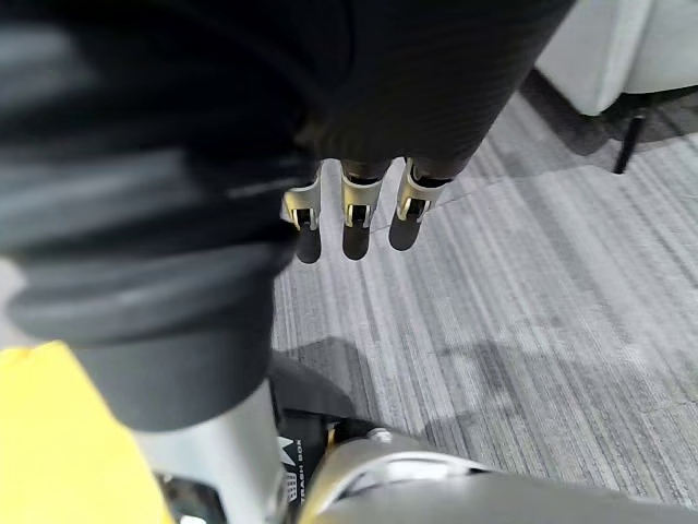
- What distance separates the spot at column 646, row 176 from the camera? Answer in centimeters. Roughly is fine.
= 55
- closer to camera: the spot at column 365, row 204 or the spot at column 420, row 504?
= spot at column 420, row 504
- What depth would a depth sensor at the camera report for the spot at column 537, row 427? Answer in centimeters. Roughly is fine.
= 48
